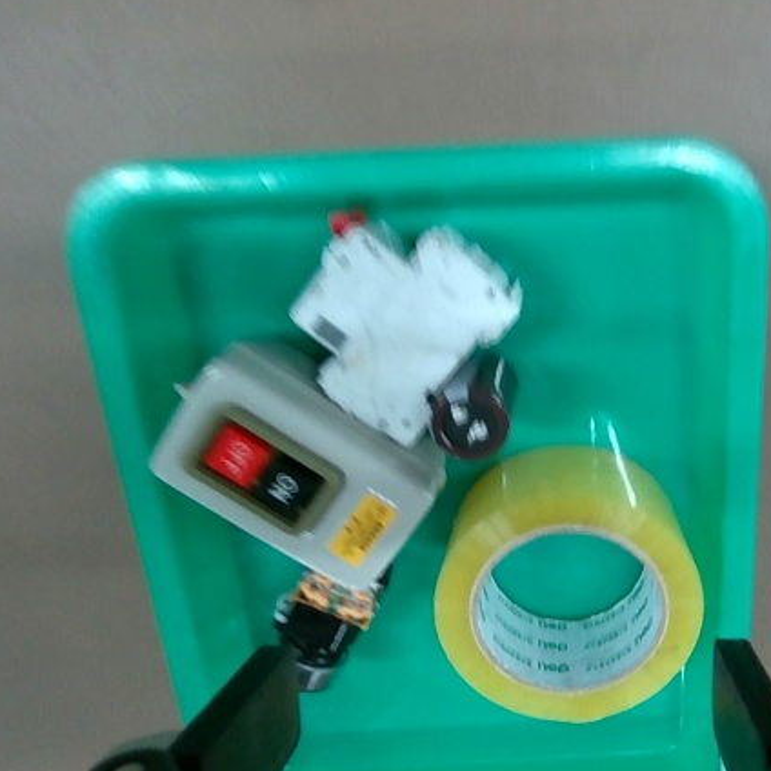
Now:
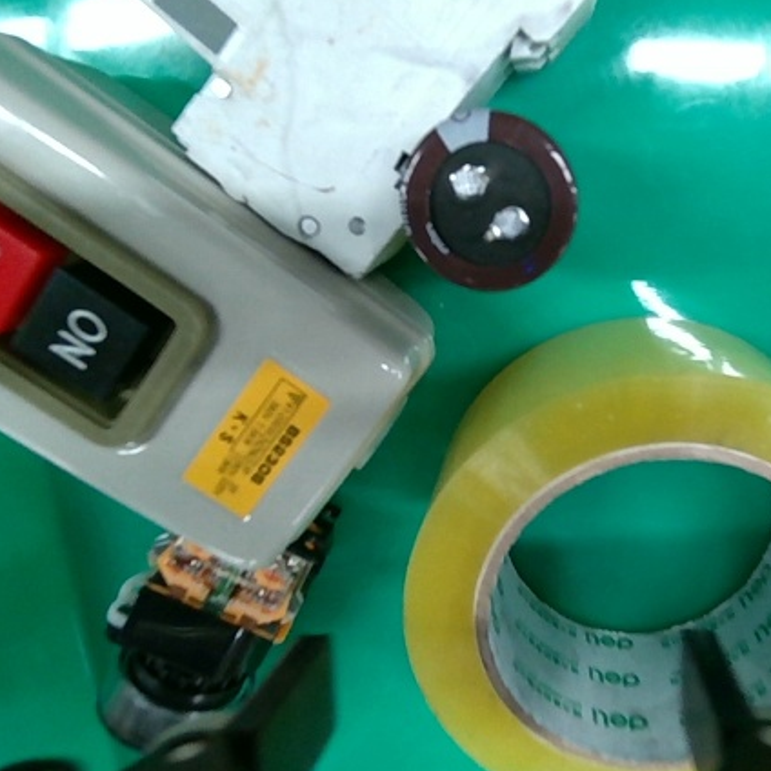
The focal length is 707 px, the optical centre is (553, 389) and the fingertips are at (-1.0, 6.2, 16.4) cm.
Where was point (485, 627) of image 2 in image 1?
[476, 619]
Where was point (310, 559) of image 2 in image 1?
[382, 583]
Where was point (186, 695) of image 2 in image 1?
[314, 658]
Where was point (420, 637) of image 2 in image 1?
[443, 624]
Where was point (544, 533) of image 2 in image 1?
[512, 565]
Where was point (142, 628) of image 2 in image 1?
[294, 622]
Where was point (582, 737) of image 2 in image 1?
[531, 675]
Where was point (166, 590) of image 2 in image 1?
[306, 602]
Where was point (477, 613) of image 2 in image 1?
[472, 611]
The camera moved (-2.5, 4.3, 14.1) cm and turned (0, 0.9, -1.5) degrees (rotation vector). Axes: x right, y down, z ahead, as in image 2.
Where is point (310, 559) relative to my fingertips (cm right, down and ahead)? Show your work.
Same point in image 1: (382, 583)
Lens distortion: small
Without the rotation = (382, 583) rotated by (0, -0.9, 1.5) degrees = (365, 579)
Shift in x = 365 − 310 = 55 px
Pixels from centre = 365 − 553 = -188 px
Depth = (focal length × move right − pixels from centre × move ahead) / shift = (707 × (-2.5) − (-188) × 14.1) / 55 = (-1767.5 − (-2650.8)) / 55 = 883.3 / 55 = 16.1 cm
Right of the camera = (x − centre x) × depth / focal length = (310 − 553) × 16.1 / 707 = -5.5 cm
Down from the camera = (y − centre y) × depth / focal length = (559 − 389) × 16.1 / 707 = 3.9 cm
Offset = (right, down, depth) − fingertips = (-5.5, 3.9, 16.1) − (-1.0, 6.2, 16.4) = (-4.5, -2.3, -0.3) cm
Would closing now pinch that exact spot? no
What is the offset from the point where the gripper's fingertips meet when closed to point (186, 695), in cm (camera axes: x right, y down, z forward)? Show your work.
Same point in image 1: (314, 658)
Lens distortion: small
Without the rotation = (314, 658) rotated by (0, -0.9, 1.5) degrees = (295, 653)
Shift in x = 295 − 186 = 109 px
Pixels from centre = 295 − 553 = -258 px
Depth = (focal length × move right − pixels from centre × move ahead) / shift = (707 × (-2.5) − (-258) × 14.1) / 109 = (-1767.5 − (-3637.8)) / 109 = 1870.3 / 109 = 17.2 cm
Right of the camera = (x − centre x) × depth / focal length = (186 − 553) × 17.2 / 707 = -8.9 cm
Down from the camera = (y − centre y) × depth / focal length = (695 − 389) × 17.2 / 707 = 7.4 cm
Offset = (right, down, depth) − fingertips = (-8.9, 7.4, 17.2) − (-1.0, 6.2, 16.4) = (-7.9, 1.2, 0.8) cm
Would closing now pinch that exact spot? no
